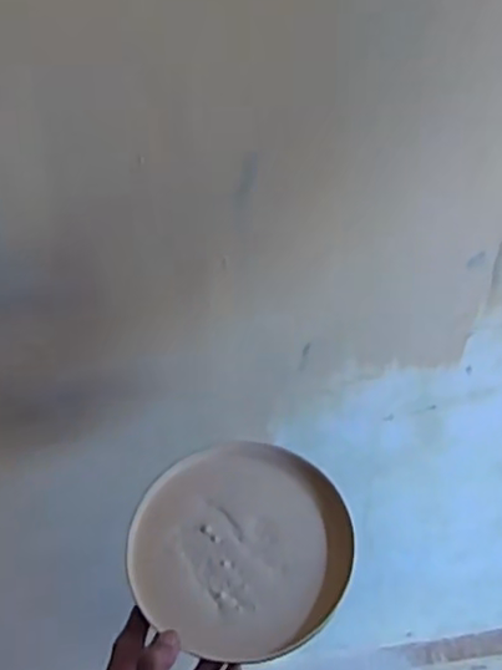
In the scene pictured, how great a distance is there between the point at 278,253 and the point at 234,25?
0.560ft

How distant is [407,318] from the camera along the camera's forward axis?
629 millimetres

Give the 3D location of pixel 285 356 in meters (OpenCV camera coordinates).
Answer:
(0.030, 0.019, 0.651)

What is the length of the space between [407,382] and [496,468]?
0.221 m

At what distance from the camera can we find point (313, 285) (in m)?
0.581

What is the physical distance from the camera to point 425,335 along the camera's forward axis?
25.65 inches

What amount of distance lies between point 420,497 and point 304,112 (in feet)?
1.818

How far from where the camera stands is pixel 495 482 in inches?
34.64

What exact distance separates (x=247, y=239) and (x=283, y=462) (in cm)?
15.9

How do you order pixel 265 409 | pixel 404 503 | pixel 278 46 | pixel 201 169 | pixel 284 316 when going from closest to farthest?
pixel 278 46 → pixel 201 169 → pixel 284 316 → pixel 265 409 → pixel 404 503

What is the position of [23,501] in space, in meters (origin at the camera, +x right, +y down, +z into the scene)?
(-0.229, 0.167, 0.761)

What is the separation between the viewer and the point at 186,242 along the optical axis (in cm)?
53.2

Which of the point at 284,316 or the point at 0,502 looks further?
the point at 0,502

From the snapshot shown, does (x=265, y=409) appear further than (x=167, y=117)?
Yes

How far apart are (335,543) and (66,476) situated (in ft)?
1.100

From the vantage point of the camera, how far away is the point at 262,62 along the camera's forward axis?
44.0cm

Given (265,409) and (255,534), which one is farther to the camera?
(265,409)

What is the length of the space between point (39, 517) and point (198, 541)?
12.55 inches

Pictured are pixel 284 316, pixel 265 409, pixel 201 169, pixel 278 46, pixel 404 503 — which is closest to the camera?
pixel 278 46

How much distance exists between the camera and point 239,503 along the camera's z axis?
0.527 meters

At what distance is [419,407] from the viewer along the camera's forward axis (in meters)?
0.743

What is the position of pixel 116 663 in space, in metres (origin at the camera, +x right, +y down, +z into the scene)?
(-0.084, 0.206, 0.472)

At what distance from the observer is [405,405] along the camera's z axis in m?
0.737
